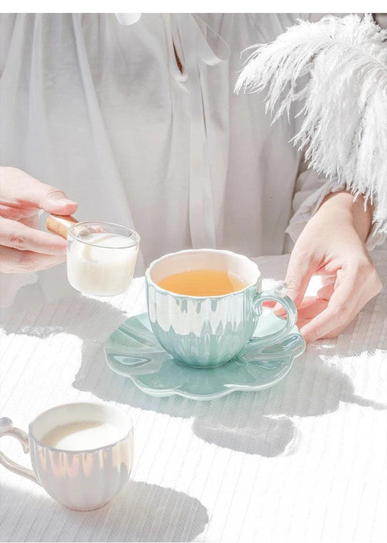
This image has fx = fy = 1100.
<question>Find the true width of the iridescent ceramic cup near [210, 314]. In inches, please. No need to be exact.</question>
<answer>4</answer>
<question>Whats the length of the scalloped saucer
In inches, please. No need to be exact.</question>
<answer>6</answer>
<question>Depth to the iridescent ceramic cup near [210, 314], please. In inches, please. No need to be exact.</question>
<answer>32</answer>
